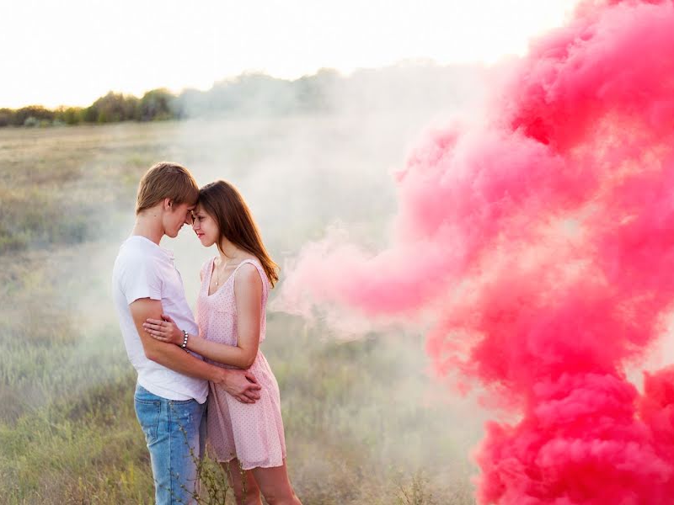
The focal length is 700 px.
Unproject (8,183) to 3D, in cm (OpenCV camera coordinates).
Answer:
(-576, -122, 1232)

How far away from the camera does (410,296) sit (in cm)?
339

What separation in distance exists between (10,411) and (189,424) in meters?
3.36

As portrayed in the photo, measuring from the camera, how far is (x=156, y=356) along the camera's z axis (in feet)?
9.53

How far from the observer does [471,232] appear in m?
3.16

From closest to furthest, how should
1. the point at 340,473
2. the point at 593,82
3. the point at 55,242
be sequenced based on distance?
the point at 593,82, the point at 340,473, the point at 55,242

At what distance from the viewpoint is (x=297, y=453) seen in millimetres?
5073

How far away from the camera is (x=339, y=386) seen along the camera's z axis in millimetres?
6313

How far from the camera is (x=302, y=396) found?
617 cm

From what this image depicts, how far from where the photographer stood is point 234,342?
3140mm

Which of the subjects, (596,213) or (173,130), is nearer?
(596,213)

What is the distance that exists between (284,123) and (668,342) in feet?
36.4

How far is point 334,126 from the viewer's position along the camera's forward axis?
1377 centimetres

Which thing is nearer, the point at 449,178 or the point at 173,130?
the point at 449,178

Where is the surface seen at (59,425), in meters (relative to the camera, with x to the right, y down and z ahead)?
(-2.07, 1.29, 5.25)

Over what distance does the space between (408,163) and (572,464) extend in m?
1.63

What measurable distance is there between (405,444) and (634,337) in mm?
2561

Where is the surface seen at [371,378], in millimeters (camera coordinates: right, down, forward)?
(333, 1198, 6624)

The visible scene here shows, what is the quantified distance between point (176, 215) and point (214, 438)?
3.57ft

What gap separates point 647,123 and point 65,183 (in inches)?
464

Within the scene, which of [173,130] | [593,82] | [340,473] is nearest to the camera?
[593,82]

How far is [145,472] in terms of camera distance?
474cm
